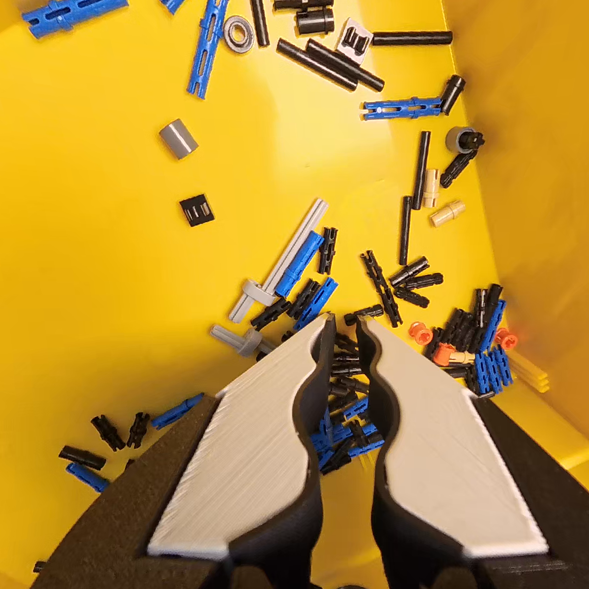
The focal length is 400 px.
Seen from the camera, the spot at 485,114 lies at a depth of 12.4 centimeters.
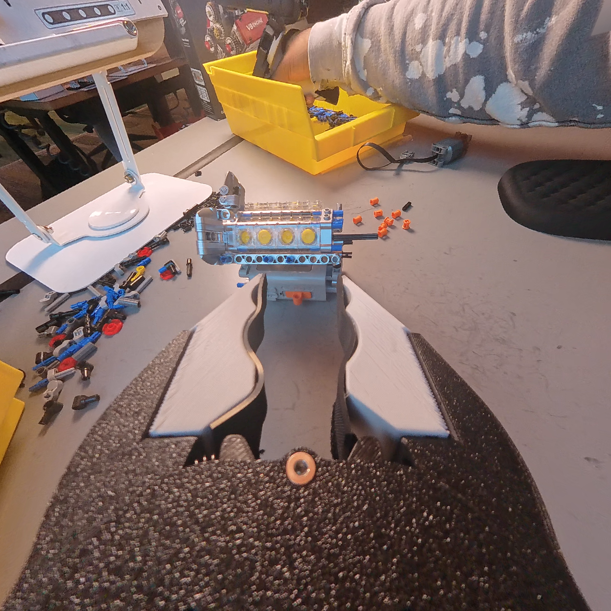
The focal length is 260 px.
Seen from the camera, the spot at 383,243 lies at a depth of 26.7 centimeters.
